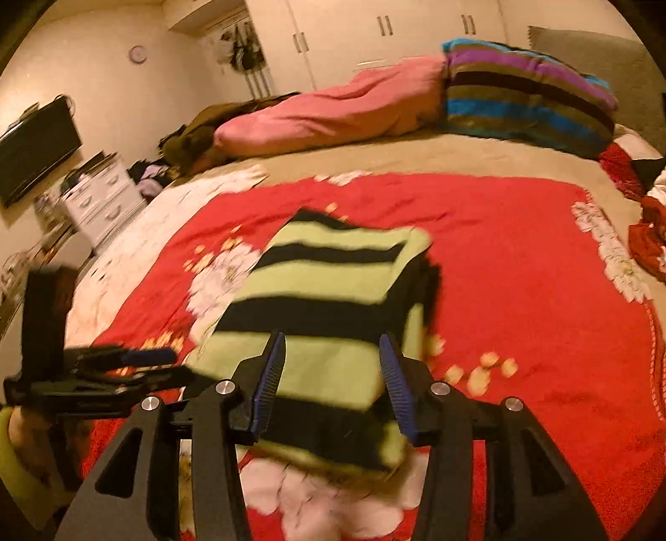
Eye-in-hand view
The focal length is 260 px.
(1) Estimate how far from the lens the garment at (x=334, y=292) is. Round it.
Solution: 21 cm
(2) Compare the spot at (x=334, y=114) with the surface at (x=460, y=246): which one is closer to the camera?
Solution: the surface at (x=460, y=246)
(3) Which is further into the scene, the surface at (x=152, y=243) or the surface at (x=315, y=262)?
Solution: the surface at (x=152, y=243)
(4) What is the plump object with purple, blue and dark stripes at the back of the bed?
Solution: a pillow
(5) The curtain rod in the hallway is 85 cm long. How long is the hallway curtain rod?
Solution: 85 cm
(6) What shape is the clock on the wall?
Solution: round
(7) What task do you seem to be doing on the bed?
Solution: I seem to be folding a piece of striped clothing or cloth.
(8) Say the depth of the surface at (x=119, y=220). Round it.
Solution: 128 cm
